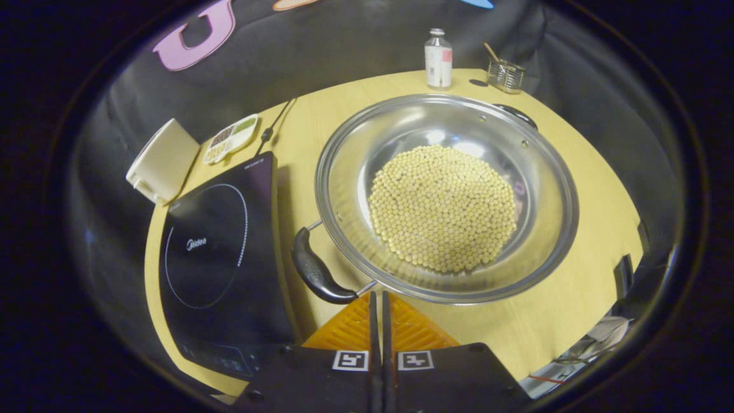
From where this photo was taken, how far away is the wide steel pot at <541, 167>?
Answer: 18.0 cm
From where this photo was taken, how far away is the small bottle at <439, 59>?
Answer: 30.6 cm
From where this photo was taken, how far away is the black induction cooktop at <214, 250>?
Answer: 19.1 cm
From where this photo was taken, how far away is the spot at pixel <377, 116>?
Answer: 23.4 cm
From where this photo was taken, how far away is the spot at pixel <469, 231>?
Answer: 20.4 cm
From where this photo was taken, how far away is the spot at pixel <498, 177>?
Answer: 22.6 cm
